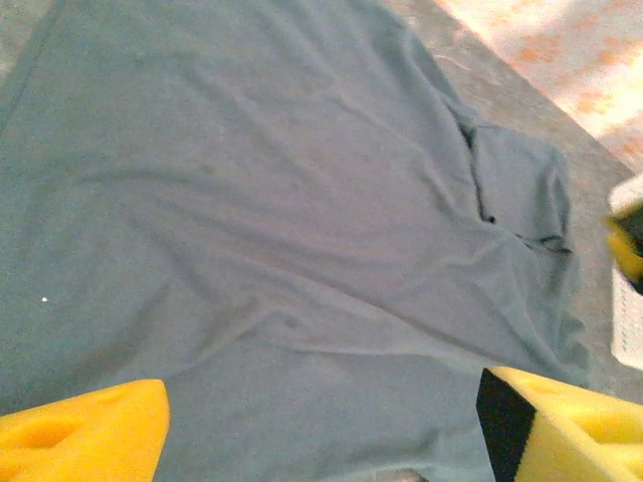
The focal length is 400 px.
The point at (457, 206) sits 43cm from the camera.
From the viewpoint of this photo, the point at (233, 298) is 29cm away.
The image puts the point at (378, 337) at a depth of 35cm.
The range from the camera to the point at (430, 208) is 41cm.
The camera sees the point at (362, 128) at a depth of 38cm.
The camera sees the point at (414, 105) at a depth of 42cm.
